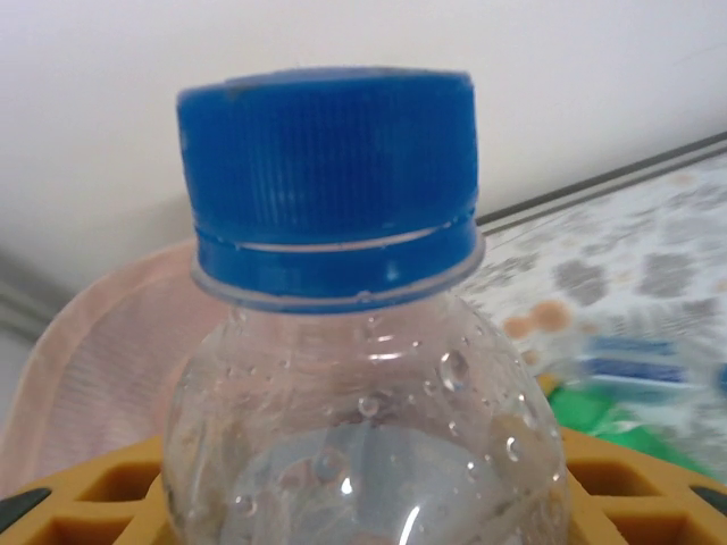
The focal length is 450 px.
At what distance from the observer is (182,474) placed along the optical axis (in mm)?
68

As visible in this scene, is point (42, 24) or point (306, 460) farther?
point (42, 24)

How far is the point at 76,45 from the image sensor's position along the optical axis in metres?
0.336

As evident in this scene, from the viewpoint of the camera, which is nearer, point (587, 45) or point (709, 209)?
point (587, 45)

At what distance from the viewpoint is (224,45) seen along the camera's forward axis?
1.187ft

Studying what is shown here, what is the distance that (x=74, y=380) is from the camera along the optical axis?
271mm

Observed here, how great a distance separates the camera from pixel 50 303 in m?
0.525

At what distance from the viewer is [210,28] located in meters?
0.349

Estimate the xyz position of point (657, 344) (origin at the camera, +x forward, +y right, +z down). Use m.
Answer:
(0.417, 0.281, 0.068)

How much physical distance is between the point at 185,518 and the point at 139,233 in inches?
19.50

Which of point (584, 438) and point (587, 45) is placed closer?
point (584, 438)

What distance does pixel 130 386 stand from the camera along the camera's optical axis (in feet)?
1.016

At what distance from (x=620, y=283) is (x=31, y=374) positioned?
55.3 centimetres

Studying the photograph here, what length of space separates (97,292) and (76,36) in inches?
7.96

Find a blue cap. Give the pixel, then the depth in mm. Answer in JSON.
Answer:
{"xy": [335, 170], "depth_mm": 61}

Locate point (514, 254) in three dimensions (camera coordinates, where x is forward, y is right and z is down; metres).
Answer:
(0.557, 0.194, -0.022)

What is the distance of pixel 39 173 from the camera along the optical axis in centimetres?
41.2

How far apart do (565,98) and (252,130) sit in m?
0.529
